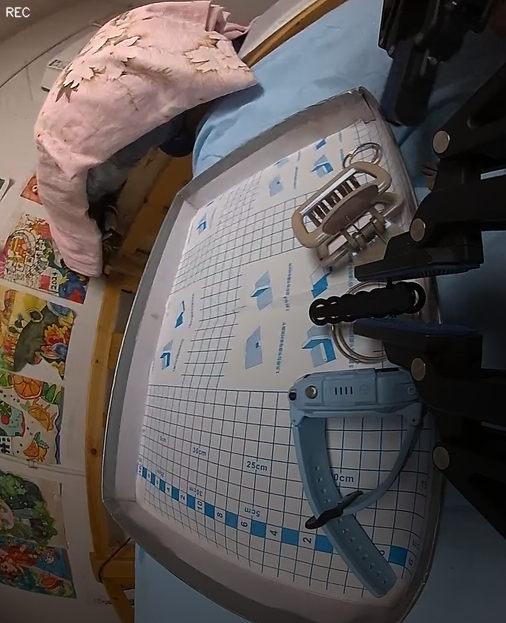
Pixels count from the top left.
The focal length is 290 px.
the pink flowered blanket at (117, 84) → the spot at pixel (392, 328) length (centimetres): 49.2
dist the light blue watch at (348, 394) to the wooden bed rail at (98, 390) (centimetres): 90.1
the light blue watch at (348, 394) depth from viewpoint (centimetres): 9.2
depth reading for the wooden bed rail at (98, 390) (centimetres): 79.5
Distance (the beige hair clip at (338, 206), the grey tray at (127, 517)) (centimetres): 27.5
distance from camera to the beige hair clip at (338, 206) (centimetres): 12.6
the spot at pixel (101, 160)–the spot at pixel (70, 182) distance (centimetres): 9.1
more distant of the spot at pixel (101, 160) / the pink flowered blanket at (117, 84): spot at pixel (101, 160)
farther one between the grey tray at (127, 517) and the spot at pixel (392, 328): grey tray at (127, 517)
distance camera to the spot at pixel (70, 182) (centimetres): 44.2
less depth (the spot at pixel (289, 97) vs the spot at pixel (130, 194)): spot at pixel (289, 97)
